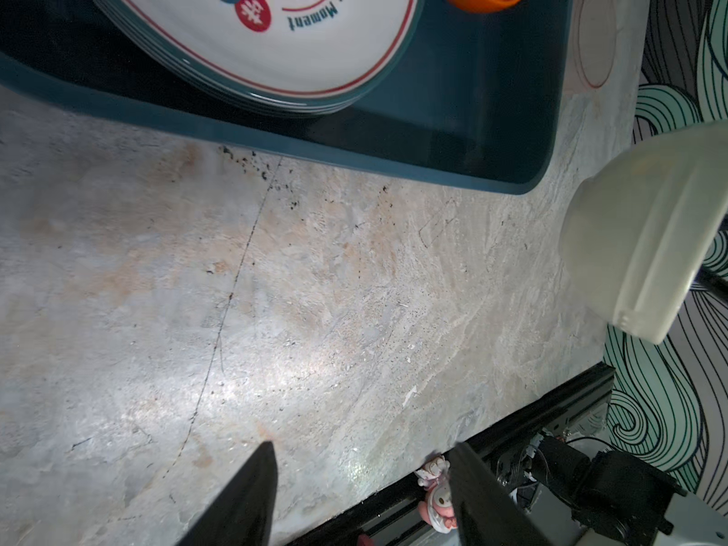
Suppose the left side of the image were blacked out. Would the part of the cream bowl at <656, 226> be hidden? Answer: No
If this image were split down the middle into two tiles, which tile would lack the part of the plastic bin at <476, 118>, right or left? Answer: Left
